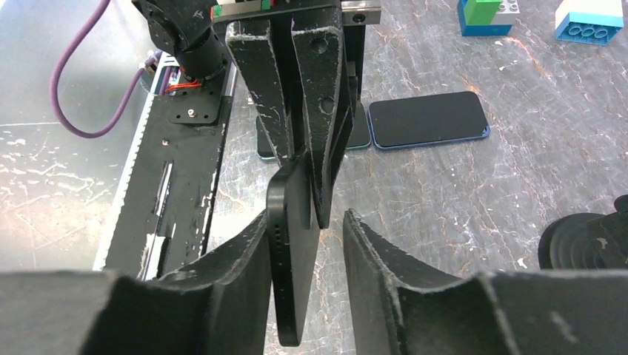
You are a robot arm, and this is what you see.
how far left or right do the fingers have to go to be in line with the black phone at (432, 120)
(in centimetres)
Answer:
right by 15.7 cm
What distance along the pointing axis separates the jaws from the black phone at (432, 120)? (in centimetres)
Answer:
about 23.8 cm
